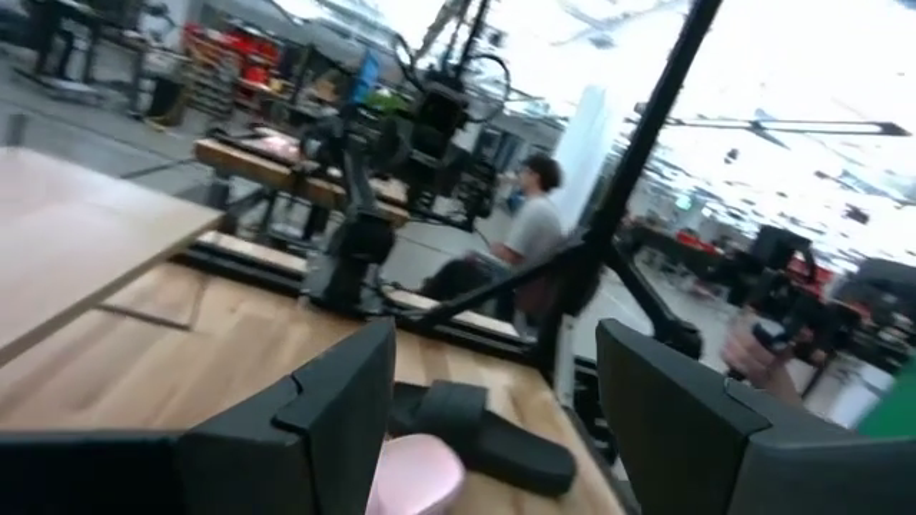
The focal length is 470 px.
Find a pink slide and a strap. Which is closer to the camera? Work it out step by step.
Pink slide: pixel (418, 481), depth: about 40.6 cm
Strap: pixel (452, 405), depth: about 50.3 cm
Depths: 40.6 < 50.3
Closer to the camera: pink slide
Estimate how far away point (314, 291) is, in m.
0.723
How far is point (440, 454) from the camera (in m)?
0.443
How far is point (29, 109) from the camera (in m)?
4.065
